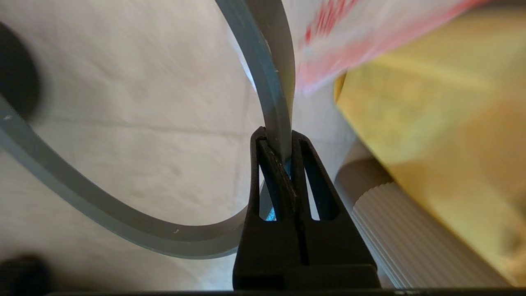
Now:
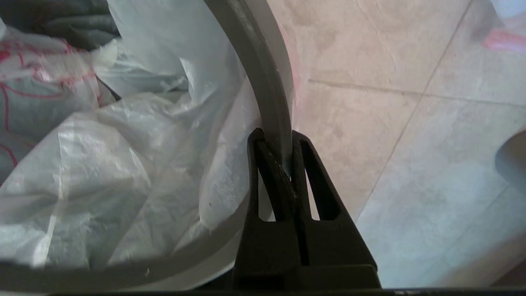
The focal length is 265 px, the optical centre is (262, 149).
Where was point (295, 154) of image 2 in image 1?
on the gripper
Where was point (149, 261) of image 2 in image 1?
out of view
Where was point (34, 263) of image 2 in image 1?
out of view
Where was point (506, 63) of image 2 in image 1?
[301, 108]
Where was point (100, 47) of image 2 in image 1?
out of view
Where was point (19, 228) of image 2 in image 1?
out of view
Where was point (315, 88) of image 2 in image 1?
[142, 131]
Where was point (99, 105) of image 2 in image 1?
out of view
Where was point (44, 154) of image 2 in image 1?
out of view
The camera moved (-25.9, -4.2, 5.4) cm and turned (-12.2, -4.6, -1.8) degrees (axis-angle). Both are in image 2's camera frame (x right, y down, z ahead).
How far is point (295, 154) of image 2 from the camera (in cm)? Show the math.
Match in image 1: it moves with the camera, so can't triangulate
Estimated depth: about 10.9 cm
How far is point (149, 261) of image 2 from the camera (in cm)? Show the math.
Match in image 1: out of view, so can't triangulate
Estimated depth: about 18.1 cm
